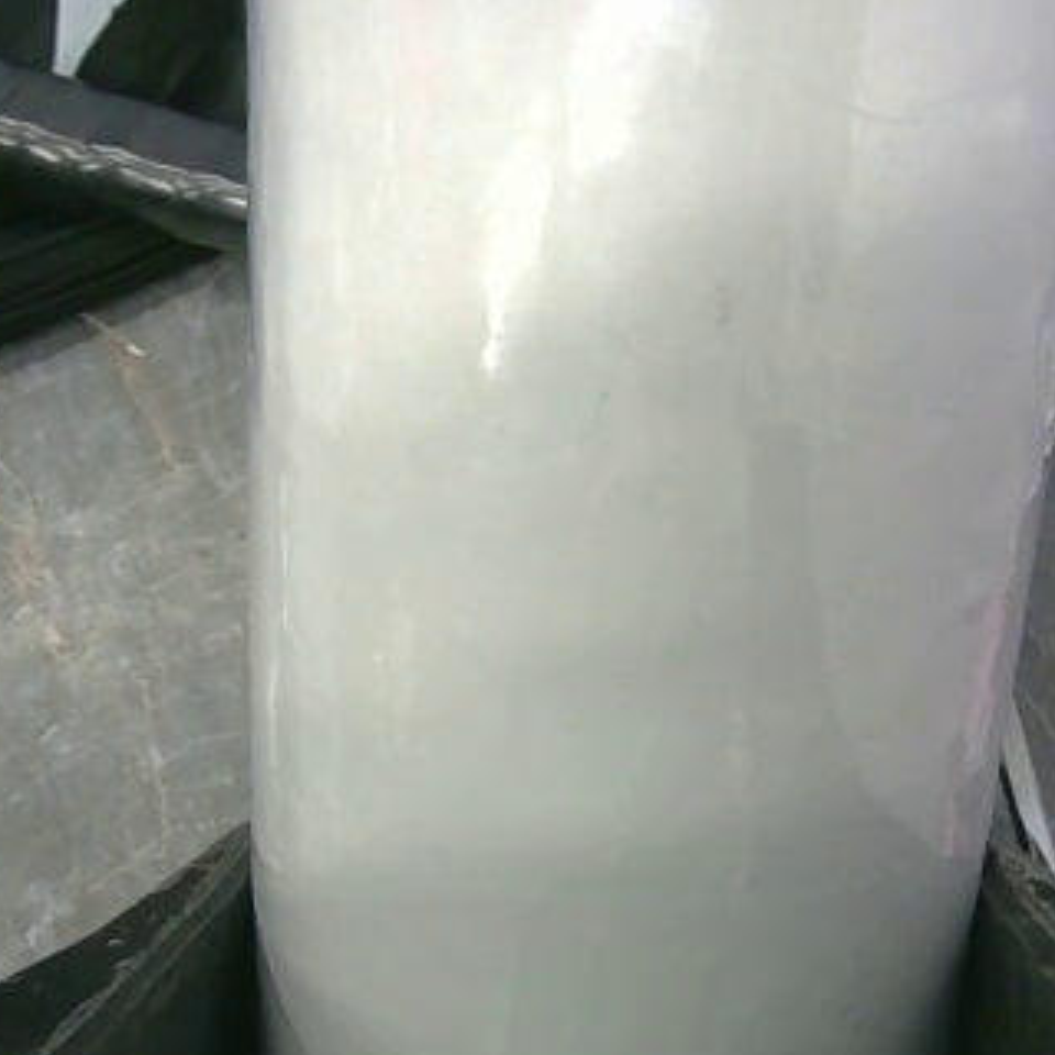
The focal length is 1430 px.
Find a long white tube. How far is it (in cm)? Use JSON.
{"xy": [680, 130], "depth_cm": 8.3}
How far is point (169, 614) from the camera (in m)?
0.305
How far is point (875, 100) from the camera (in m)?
0.085
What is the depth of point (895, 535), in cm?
9.5
